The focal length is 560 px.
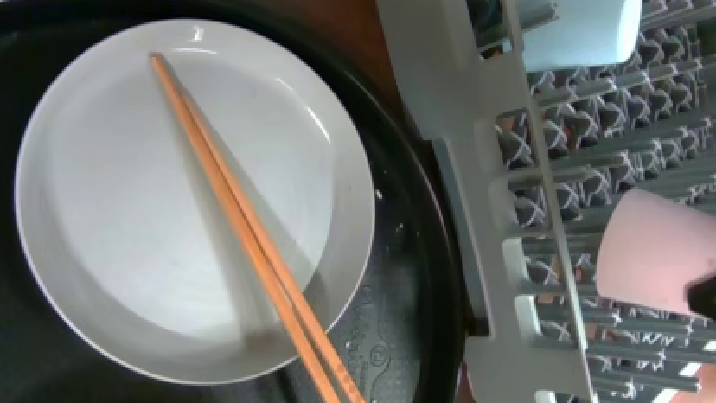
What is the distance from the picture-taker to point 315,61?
1.145ft

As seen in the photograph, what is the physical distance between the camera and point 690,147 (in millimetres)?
611

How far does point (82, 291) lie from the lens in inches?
10.64

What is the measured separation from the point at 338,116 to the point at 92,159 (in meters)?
0.137

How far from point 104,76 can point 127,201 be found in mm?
60

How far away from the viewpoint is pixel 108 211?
28.5 cm

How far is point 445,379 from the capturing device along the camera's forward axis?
38.4 cm

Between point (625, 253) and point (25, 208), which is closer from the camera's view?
point (25, 208)

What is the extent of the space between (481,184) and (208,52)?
18.2 cm

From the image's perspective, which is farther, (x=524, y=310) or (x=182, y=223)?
(x=524, y=310)

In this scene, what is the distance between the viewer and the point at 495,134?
14.19 inches

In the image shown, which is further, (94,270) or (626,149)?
(626,149)

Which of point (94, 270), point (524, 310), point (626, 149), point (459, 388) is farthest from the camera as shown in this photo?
point (626, 149)

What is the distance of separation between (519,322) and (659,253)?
0.327 ft

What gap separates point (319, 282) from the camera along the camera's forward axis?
13.57 inches

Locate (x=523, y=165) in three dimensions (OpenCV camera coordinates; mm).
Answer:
(105, -23, 352)

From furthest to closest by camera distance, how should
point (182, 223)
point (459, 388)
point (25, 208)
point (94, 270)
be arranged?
point (459, 388), point (182, 223), point (94, 270), point (25, 208)

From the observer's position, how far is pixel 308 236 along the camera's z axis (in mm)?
347

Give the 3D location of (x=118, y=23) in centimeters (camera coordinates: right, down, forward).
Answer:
(-11.7, -8.7, 29.5)

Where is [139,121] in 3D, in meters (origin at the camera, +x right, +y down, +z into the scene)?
(-0.109, -0.039, 0.297)

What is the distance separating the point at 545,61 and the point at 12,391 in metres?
0.366

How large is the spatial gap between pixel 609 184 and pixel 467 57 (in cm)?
24.9

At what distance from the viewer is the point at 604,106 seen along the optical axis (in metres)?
0.531
